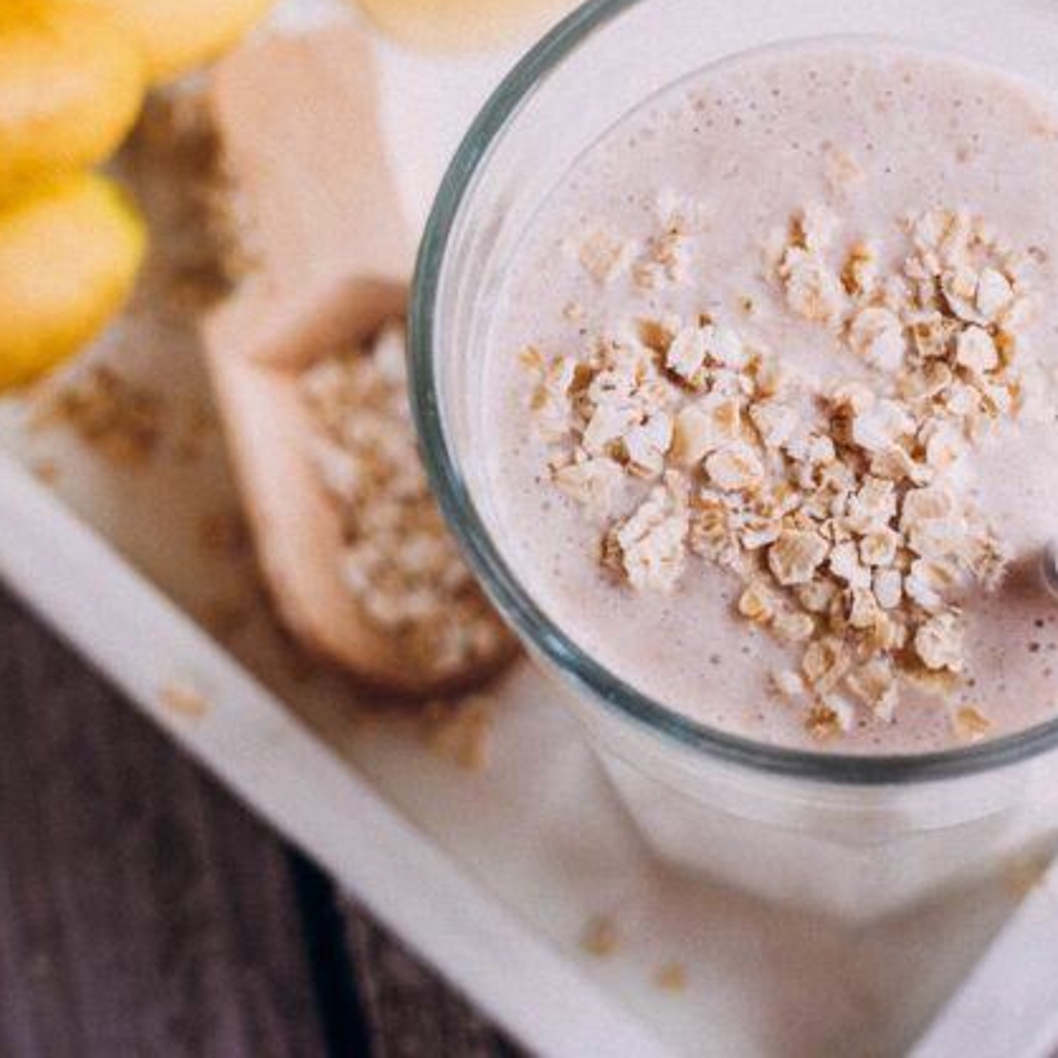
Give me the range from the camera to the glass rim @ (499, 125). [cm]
27.5 centimetres
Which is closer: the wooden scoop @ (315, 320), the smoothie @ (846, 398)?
the smoothie
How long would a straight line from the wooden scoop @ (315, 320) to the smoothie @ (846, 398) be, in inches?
3.7 inches
